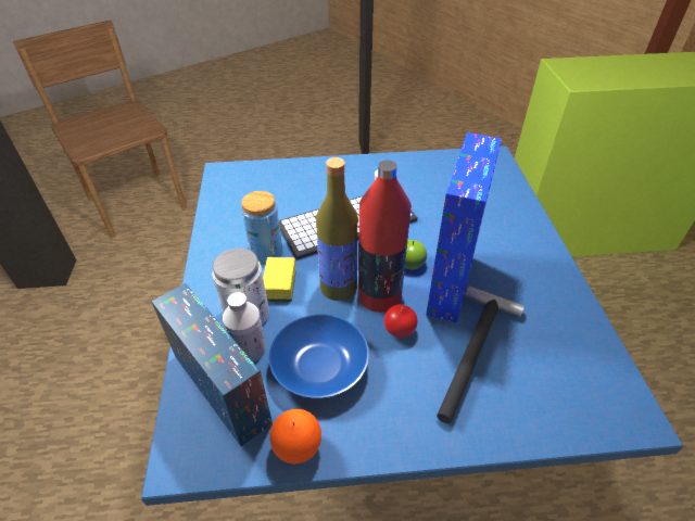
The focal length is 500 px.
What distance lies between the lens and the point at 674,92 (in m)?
1.822

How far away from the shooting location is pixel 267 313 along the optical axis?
0.956 metres

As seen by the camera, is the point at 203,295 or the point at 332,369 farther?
the point at 203,295

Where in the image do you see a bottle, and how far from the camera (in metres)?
[382,240], 0.843 metres

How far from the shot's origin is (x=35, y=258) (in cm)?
215.4

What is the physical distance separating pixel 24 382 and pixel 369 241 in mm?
1748

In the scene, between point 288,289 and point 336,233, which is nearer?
point 336,233

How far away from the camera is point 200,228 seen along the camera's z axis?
115.7 centimetres

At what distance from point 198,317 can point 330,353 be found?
253mm

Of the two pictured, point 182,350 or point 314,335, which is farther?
point 314,335

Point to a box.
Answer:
(462, 225)

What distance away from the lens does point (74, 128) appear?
7.822 feet

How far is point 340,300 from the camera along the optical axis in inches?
39.26

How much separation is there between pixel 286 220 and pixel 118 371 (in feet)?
4.033

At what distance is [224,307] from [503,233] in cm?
64.0

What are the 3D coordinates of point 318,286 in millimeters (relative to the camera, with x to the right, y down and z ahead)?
(-59, 52, 1027)

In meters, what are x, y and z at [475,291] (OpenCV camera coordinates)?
(0.250, 0.061, 0.979)

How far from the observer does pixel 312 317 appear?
0.924 metres

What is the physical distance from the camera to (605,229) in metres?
2.287

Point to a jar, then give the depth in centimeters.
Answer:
[240, 279], 84.7 centimeters
